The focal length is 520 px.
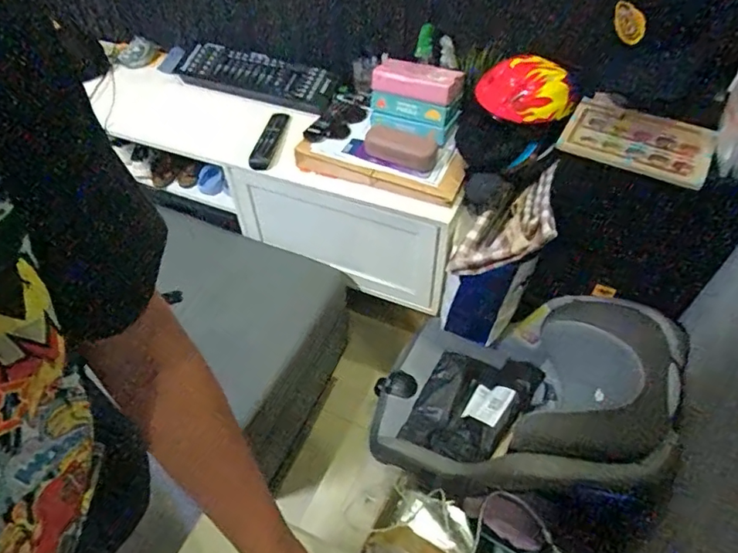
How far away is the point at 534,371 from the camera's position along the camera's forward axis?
4.113 feet

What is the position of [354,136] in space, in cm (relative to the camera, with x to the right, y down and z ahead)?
(-3.7, -33.8, 125.5)

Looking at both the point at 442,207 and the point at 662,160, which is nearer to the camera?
the point at 662,160

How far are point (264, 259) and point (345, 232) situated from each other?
289 millimetres

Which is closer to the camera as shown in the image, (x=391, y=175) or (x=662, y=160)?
(x=662, y=160)

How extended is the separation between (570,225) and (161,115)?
117.2 cm

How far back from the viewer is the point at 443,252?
1133 millimetres

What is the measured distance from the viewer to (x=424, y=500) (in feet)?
3.70

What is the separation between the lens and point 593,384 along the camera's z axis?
3.691 ft

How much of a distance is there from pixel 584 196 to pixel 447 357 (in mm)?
534

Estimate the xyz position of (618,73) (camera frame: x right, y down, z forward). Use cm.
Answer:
(46.9, -38.2, 99.7)

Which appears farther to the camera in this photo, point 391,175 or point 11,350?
point 391,175

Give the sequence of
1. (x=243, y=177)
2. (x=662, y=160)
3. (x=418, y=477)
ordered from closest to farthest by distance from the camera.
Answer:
(x=662, y=160), (x=418, y=477), (x=243, y=177)

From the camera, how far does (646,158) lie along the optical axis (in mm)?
878

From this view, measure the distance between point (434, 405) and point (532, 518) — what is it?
0.33 meters

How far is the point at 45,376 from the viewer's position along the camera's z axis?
29.7 cm

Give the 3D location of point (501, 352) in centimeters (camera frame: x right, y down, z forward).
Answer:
(33.3, 19.2, 132.2)

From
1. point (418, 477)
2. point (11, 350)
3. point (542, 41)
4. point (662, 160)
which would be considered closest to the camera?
point (11, 350)

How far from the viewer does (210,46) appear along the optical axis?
1.44 meters

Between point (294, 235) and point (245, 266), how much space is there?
0.18 m

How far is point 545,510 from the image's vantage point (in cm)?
102.0

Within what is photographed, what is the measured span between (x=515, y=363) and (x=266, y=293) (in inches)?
26.97

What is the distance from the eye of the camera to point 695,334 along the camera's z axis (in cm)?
103.9
